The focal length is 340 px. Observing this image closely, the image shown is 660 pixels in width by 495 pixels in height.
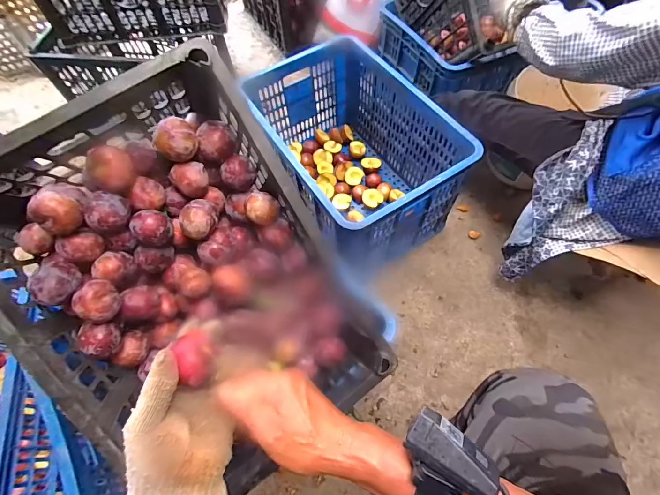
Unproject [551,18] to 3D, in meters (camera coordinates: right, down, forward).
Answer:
(0.410, -0.422, 0.628)

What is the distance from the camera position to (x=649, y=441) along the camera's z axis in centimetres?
73.6

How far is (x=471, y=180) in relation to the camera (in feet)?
3.63

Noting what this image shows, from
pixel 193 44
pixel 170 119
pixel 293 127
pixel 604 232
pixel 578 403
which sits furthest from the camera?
pixel 293 127

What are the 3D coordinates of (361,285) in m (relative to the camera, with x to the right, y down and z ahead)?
(0.078, 0.093, 0.841)

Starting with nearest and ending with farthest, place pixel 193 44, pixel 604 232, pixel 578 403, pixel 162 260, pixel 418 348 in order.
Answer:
pixel 578 403, pixel 193 44, pixel 162 260, pixel 604 232, pixel 418 348

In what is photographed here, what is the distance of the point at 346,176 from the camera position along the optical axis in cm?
105.2

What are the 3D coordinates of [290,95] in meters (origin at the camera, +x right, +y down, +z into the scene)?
(-0.117, -0.453, 1.013)

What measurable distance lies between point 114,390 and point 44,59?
121.4 centimetres

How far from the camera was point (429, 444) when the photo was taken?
0.835ft

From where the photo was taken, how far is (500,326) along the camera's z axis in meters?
0.86

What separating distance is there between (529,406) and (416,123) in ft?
2.40

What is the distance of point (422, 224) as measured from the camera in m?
0.87

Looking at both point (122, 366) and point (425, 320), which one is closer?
point (122, 366)

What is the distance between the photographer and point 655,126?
59.1 cm

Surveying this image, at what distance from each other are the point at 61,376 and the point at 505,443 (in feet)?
1.49

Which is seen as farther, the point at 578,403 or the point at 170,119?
the point at 170,119

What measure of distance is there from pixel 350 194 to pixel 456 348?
52.5 cm

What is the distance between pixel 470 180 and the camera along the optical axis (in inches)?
43.49

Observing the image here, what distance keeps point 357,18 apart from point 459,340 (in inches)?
44.45

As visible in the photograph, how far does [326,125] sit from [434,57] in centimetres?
38.8

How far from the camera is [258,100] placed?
939mm

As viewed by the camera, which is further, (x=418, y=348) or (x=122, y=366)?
(x=418, y=348)
